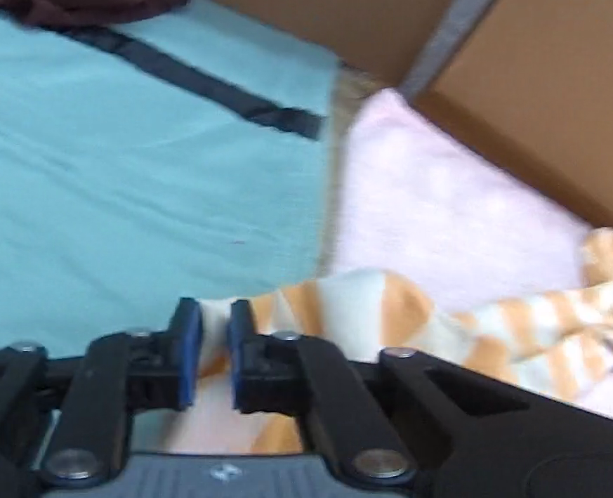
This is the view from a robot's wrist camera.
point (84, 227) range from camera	19.1 centimetres
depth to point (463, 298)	27.2 centimetres
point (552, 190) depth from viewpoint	43.8 centimetres
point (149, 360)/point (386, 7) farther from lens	point (386, 7)
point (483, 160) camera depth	42.8 centimetres
